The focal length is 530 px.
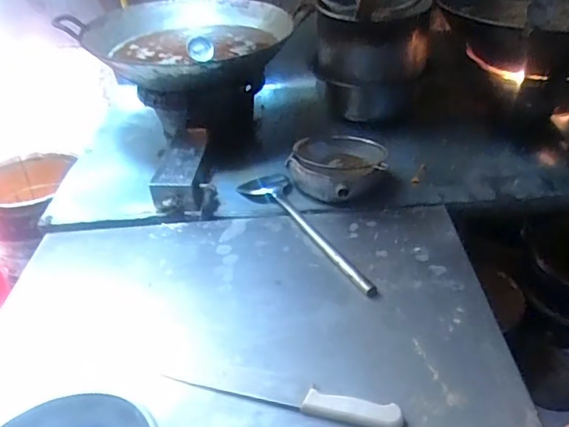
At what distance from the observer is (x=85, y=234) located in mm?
1143

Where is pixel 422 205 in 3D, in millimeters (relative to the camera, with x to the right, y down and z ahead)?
(295, -18, 1112)

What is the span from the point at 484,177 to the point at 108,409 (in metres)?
0.923

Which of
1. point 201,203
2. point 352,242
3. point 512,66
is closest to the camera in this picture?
point 352,242

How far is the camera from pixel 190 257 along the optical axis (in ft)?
3.382

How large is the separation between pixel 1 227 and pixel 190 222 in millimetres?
607

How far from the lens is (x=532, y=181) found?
1.147 m

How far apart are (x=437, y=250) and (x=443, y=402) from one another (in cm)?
34.3

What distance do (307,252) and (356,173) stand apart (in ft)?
0.648

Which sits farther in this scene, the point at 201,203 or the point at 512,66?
the point at 512,66

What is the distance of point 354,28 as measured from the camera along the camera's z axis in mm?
1266

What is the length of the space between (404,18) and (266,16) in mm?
512

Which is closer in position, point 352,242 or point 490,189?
point 352,242

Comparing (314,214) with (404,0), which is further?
(404,0)

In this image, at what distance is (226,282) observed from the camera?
96.8 cm

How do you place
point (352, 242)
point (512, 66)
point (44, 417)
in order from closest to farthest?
point (44, 417) → point (352, 242) → point (512, 66)

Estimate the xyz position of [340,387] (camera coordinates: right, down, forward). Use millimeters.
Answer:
(78, 243, 728)

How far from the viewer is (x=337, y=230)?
1.060 metres

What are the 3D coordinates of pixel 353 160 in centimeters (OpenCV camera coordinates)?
(15.9, -12.1, 121.8)

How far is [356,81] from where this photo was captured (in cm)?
145.5

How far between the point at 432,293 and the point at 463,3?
2.945 feet

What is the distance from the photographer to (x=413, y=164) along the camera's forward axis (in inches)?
49.46

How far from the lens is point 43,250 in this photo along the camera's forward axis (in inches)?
45.95
